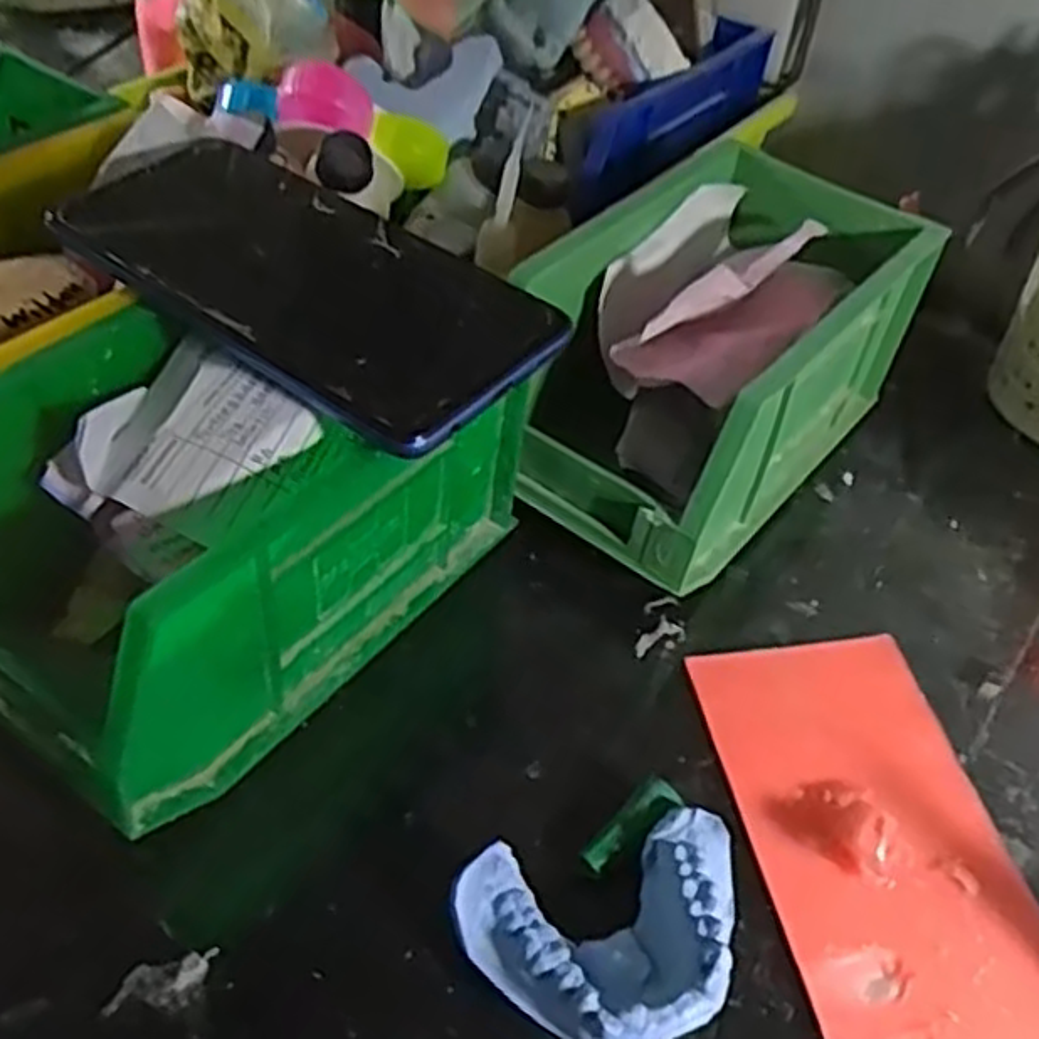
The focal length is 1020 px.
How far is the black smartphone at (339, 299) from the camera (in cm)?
30.7
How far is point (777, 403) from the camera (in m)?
0.35
